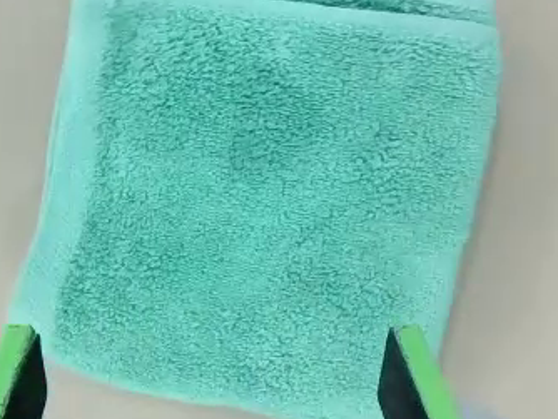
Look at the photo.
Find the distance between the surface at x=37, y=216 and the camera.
26.1 cm
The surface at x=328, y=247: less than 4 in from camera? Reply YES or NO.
NO
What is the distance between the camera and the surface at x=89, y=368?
23.6 cm
